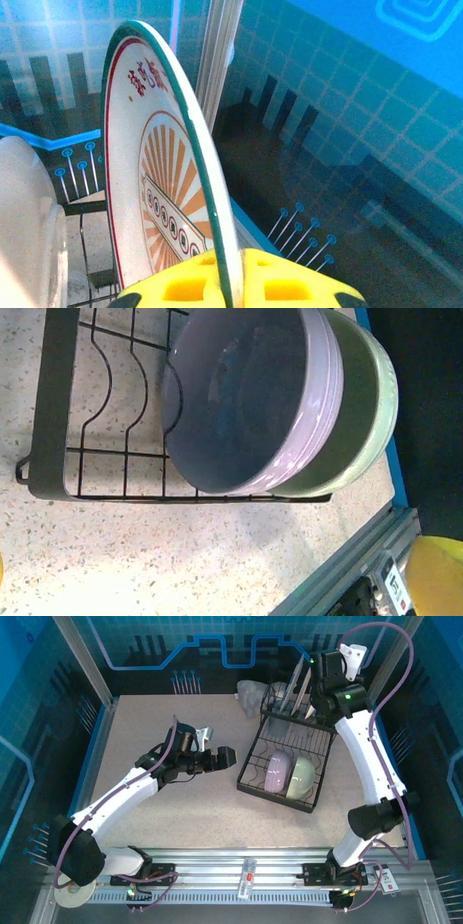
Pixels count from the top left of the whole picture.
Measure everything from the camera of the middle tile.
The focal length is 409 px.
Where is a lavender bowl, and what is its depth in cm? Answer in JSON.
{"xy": [248, 380], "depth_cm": 32.1}
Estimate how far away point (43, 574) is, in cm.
27.3
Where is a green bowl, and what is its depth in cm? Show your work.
Location: (365, 419)
Opposite edges: (321, 495), (368, 332)
Size in the image = √((368 - 321)² + (495 - 332)²) = 170 px
Actual size ≈ 12.3 cm
Depth = focal length × actual size / size in the image = 409 × 12.3 / 170 = 29.6 cm
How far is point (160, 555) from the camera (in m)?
0.34
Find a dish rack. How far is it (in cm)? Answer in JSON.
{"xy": [60, 365], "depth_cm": 23.6}
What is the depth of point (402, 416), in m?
0.69
